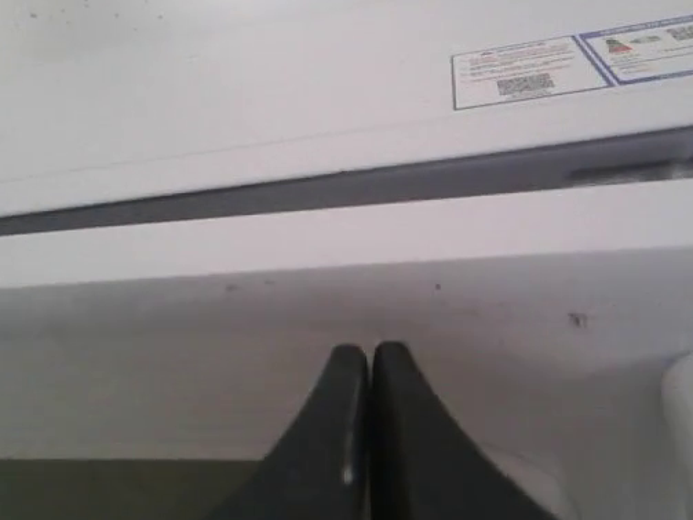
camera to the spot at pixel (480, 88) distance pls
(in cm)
The depth is 21.0 cm.
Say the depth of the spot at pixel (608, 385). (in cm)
Looks like 12.8 cm.
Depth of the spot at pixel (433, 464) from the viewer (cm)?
It's 7.7 cm away.
